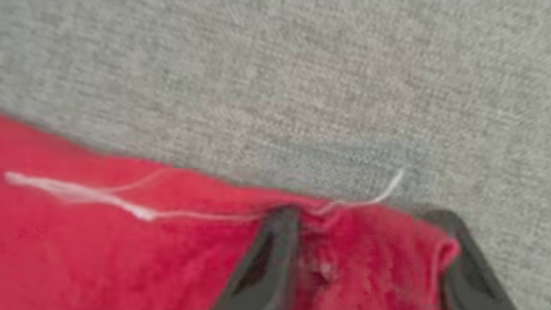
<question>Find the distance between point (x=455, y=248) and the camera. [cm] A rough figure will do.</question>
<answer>9</answer>
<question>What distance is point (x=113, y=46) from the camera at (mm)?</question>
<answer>108</answer>
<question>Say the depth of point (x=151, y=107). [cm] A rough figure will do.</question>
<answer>11</answer>
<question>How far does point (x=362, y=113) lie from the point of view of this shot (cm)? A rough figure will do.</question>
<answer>10</answer>
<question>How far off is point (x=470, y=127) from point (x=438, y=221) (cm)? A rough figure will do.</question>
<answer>2</answer>
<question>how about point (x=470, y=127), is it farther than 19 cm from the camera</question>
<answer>No</answer>
